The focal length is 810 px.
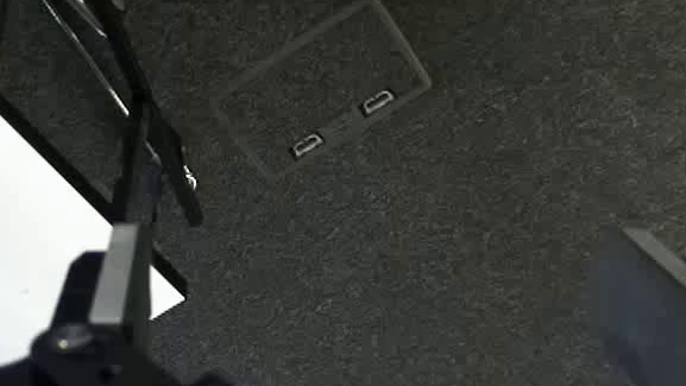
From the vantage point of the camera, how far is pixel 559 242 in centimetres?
171.1

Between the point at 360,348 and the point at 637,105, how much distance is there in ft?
2.391

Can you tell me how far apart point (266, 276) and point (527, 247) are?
1.700ft

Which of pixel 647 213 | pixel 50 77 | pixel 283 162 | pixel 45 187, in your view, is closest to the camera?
pixel 45 187

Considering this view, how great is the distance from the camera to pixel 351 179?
1.560m

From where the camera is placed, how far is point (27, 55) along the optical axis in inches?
52.59

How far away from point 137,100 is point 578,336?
3.641 ft

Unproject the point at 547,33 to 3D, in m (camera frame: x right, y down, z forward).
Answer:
(0.343, -0.275, 1.461)

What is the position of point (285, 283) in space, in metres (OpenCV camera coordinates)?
(-0.119, 0.183, 1.668)

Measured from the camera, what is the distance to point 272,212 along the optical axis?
1.571m

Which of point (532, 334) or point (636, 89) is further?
point (532, 334)

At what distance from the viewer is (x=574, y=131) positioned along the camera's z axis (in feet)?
5.164

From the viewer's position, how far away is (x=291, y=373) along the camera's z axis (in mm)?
1803

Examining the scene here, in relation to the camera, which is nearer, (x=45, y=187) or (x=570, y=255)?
(x=45, y=187)

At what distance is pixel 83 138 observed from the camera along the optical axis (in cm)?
144.4

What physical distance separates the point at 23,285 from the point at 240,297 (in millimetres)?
1011

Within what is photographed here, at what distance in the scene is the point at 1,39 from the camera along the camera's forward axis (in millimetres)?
1296

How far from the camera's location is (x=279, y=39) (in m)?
1.386

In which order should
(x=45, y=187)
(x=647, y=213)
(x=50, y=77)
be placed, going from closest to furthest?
(x=45, y=187), (x=50, y=77), (x=647, y=213)

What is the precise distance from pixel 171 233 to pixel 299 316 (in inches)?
13.19

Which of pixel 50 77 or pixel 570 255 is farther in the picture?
pixel 570 255

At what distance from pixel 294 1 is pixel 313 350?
2.571 feet

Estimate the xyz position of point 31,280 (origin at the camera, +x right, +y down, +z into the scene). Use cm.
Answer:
(-26.8, 7.7, 67.3)
